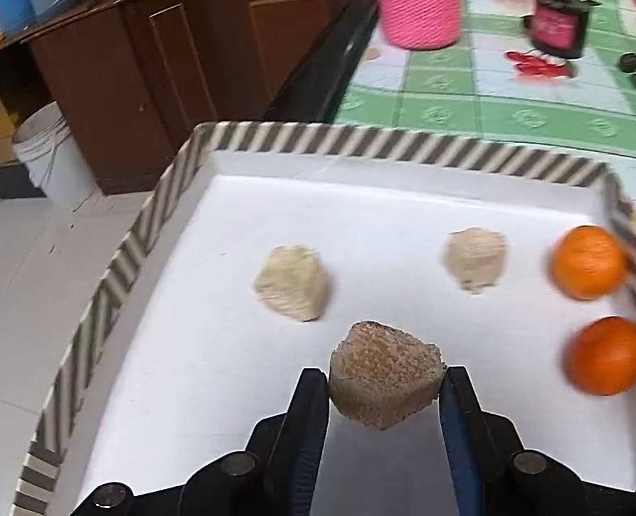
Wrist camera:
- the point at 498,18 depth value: 41.0 cm
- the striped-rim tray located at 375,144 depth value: 21.4 cm
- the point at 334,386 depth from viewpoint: 11.4 cm
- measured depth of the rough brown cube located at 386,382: 10.8 cm
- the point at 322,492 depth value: 14.0 cm
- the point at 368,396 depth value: 10.8 cm
